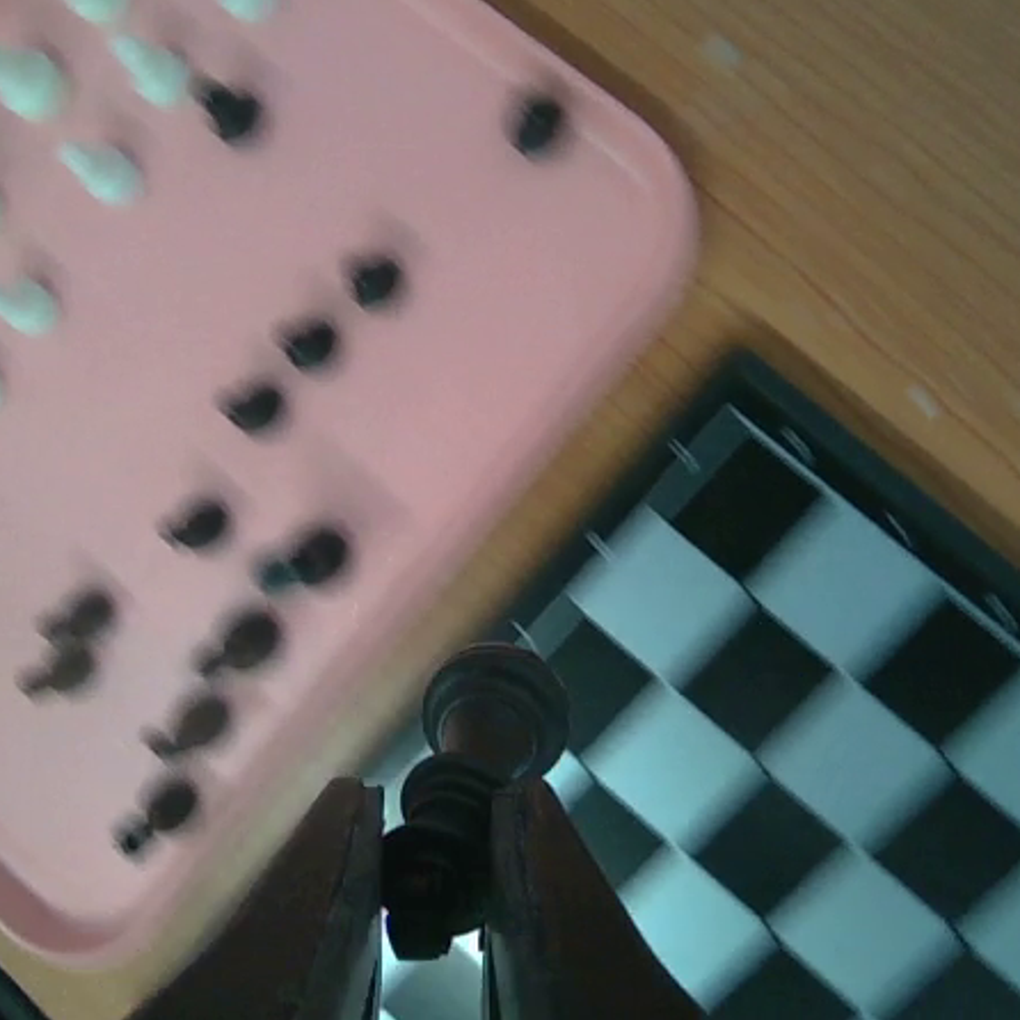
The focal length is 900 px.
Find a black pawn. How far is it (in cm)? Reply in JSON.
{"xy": [536, 133], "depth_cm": 23.7}
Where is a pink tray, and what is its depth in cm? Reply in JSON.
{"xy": [547, 266], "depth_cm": 24.6}
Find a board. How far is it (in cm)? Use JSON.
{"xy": [856, 776], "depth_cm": 22.6}
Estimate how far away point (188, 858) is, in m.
0.275
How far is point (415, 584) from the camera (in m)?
0.257
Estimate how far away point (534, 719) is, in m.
0.118
